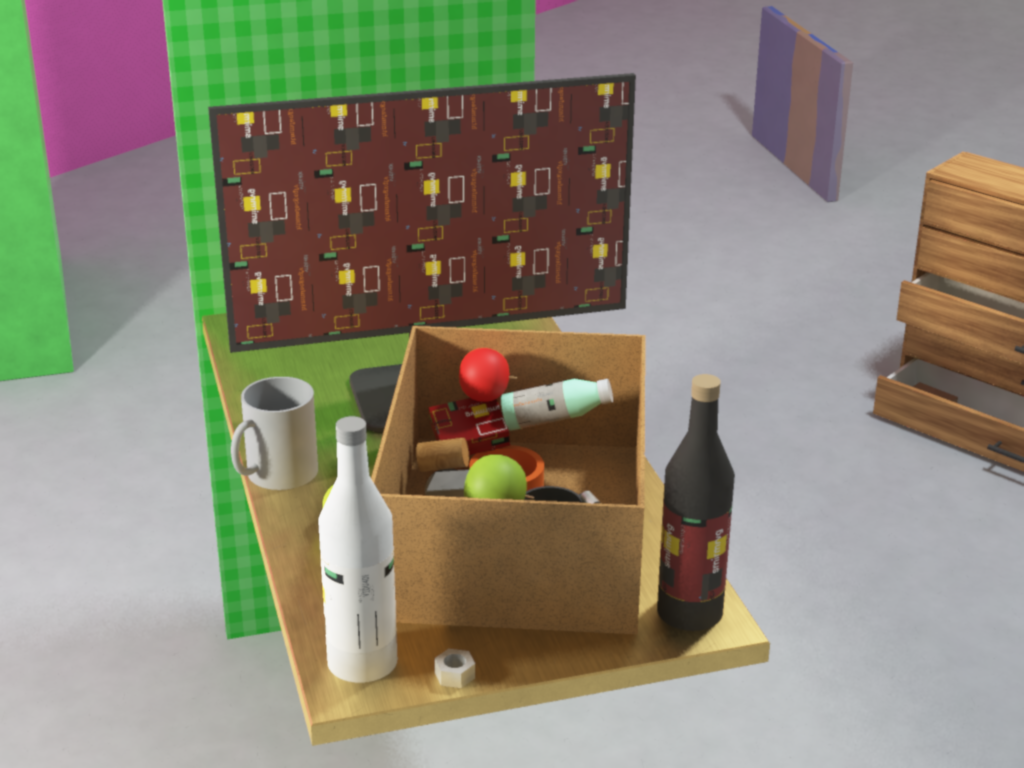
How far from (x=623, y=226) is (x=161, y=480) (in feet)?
4.517

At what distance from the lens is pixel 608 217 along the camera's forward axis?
225.5 centimetres

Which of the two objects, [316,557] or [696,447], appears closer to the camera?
[696,447]

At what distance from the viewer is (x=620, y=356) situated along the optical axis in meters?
2.137

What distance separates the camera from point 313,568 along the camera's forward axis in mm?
1966

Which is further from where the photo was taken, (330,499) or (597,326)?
(597,326)

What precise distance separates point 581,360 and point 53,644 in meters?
1.204

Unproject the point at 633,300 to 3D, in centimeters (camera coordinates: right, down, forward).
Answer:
(29.2, -20.1, 398.2)

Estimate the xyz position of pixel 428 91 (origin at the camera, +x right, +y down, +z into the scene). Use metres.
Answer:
(-0.106, -0.372, 2.105)

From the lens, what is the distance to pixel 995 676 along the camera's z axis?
2764 millimetres

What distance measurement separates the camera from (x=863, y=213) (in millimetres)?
4444

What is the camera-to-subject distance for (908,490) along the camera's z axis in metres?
3.258

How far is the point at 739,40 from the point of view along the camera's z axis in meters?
5.747

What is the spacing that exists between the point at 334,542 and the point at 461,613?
0.226m

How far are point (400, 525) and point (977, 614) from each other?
1469 millimetres

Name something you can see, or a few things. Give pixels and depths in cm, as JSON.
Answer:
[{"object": "bottle", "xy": [357, 566], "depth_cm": 170.9}]

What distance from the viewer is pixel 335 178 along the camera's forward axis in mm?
2130

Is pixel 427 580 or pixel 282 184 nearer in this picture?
pixel 427 580
